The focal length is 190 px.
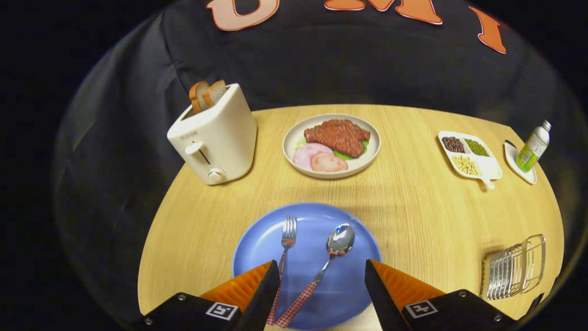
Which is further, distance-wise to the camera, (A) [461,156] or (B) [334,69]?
(B) [334,69]

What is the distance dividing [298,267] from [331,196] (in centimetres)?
15.0

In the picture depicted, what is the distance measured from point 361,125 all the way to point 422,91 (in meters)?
0.327

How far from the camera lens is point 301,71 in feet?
1.895

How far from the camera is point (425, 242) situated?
0.209m

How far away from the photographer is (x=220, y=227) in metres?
0.315

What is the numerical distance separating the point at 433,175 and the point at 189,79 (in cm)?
94.4

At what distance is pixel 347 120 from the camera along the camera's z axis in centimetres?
42.9

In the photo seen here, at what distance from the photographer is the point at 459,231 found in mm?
197

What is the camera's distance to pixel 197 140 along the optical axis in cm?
29.6

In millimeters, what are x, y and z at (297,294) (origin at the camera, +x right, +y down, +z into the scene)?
(-3, 200, 199)

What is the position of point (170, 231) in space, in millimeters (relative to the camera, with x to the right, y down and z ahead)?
(-285, 152, 328)

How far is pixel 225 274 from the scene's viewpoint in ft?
0.797

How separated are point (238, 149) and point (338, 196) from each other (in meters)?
0.214

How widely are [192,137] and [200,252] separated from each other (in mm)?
234

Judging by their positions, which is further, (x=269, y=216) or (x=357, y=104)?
(x=357, y=104)

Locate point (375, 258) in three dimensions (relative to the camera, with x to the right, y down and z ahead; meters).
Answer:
(0.104, 0.139, 0.200)

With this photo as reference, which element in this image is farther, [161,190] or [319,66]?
[161,190]

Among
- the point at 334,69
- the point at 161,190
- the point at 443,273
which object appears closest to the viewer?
the point at 443,273

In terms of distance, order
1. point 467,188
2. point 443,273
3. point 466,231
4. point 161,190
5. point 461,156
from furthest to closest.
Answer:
point 161,190, point 461,156, point 467,188, point 466,231, point 443,273

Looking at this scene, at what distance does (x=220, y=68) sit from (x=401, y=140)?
74.0 cm

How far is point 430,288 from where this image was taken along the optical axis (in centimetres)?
6.3

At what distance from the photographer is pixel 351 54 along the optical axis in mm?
468
